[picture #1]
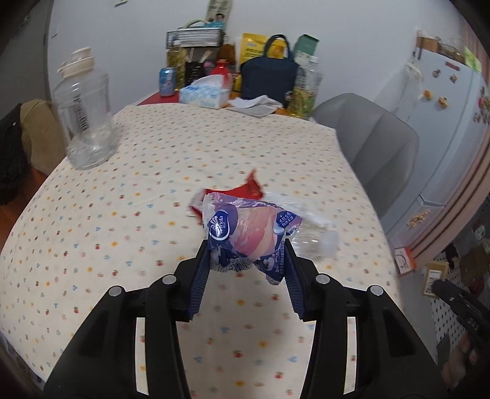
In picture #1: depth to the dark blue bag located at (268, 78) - 22.4 inches.
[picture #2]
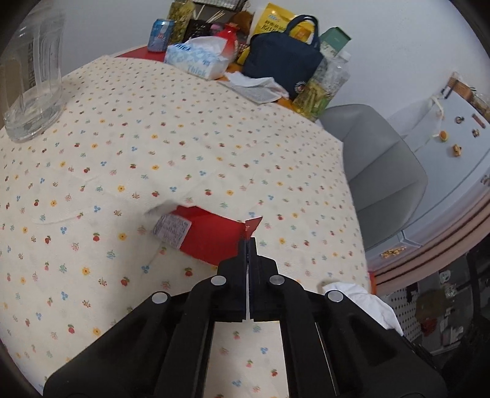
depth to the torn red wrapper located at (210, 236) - 6.0 inches.
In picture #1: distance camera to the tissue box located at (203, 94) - 19.3 inches.
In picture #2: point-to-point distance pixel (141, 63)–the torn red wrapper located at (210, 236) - 17.5 inches.
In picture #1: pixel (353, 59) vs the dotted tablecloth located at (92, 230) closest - The dotted tablecloth located at (92, 230).
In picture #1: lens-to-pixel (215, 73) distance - 22.3 inches.
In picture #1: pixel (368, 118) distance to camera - 23.1 inches.
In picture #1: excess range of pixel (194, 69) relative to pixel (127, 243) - 19.3 inches.
